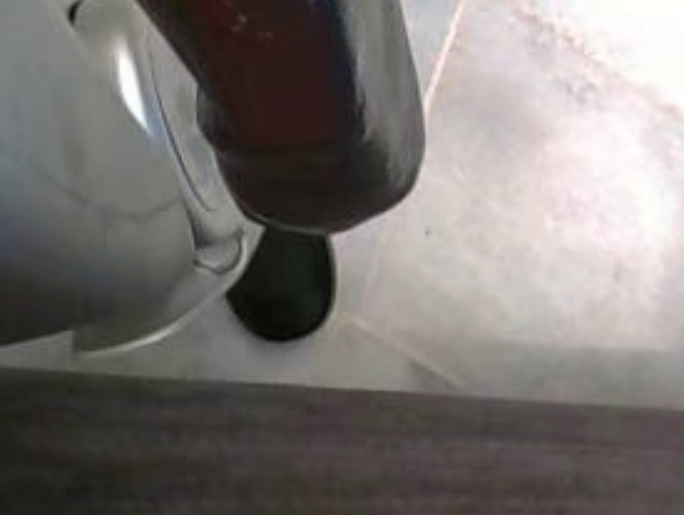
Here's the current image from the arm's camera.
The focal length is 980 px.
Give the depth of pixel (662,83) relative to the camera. About 620 millimetres
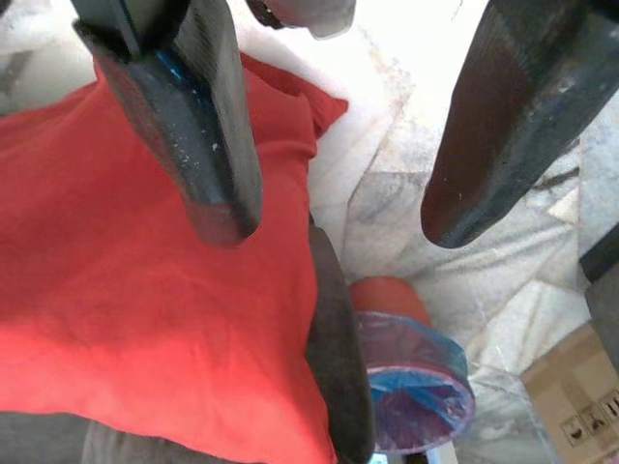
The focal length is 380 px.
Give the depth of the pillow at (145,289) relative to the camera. About 236 millimetres
